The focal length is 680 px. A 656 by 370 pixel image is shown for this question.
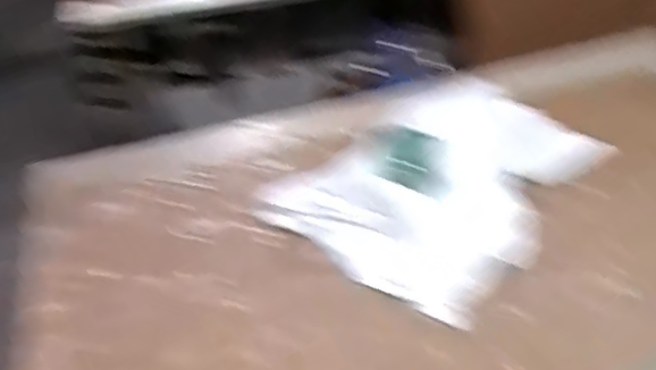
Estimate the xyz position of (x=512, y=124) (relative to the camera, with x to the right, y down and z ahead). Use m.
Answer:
(0.231, -0.076, 0.856)

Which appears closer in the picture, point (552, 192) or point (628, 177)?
point (552, 192)

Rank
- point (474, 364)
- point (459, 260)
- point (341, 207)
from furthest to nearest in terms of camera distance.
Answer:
point (341, 207) > point (459, 260) > point (474, 364)

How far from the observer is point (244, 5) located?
56.73 inches

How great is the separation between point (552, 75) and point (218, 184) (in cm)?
49.7

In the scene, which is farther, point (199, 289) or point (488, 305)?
point (199, 289)

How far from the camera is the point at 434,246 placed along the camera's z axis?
0.709 m

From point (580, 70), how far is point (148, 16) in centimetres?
88.5

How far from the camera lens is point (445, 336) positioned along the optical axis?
626 millimetres

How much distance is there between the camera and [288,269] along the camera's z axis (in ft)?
2.319

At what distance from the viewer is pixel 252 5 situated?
4.800 feet

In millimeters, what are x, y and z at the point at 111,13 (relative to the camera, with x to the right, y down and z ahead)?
(-453, -360, 1430)

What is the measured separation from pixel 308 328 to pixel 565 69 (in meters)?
0.559

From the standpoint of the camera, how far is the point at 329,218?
75.2cm

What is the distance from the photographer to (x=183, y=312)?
682mm

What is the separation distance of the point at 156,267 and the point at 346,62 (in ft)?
4.304

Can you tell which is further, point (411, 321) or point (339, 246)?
point (339, 246)

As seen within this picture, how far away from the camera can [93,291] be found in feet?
2.305

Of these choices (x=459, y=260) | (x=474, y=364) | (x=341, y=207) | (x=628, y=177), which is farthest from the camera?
(x=628, y=177)

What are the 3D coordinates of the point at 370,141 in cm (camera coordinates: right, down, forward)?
(5.2, -5.3, 83.3)

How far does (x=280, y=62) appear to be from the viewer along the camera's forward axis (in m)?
1.923

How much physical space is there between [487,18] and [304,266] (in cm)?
140.0

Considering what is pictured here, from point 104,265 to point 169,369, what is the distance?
0.185 metres
